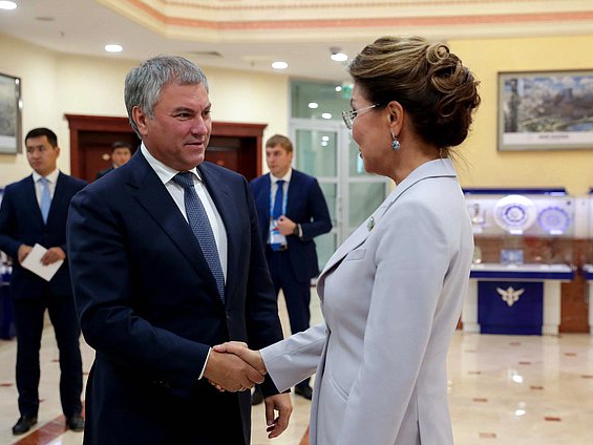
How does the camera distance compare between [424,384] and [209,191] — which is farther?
[209,191]

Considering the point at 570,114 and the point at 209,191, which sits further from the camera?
the point at 570,114

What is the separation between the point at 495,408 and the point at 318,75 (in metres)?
6.88

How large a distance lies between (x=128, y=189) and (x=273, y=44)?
7.12 metres

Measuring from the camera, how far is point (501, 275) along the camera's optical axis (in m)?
7.91

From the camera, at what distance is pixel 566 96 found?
822cm

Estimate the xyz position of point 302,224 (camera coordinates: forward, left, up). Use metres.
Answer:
(5.48, -0.04, -0.01)

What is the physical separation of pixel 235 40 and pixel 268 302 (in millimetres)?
6867

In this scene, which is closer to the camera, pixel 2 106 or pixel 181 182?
pixel 181 182

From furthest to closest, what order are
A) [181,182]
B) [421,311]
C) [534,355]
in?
1. [534,355]
2. [181,182]
3. [421,311]

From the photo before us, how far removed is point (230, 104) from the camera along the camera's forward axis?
11.1 metres

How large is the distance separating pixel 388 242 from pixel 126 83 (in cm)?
97

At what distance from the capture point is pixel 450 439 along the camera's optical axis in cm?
173

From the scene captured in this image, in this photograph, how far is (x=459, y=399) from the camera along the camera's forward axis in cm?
560

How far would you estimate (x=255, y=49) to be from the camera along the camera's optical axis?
9.29 meters

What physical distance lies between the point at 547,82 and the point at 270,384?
6851 mm

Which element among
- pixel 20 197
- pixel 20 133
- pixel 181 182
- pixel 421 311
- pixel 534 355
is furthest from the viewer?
pixel 20 133

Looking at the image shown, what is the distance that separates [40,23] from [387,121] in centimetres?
695

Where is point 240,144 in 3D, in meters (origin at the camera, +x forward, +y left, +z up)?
(11.49, 0.83, 1.16)

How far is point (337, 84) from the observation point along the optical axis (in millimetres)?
11954

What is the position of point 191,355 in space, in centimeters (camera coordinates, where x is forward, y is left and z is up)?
(196, 27, -34)

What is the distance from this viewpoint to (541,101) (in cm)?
827

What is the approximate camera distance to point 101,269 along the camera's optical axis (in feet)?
6.43
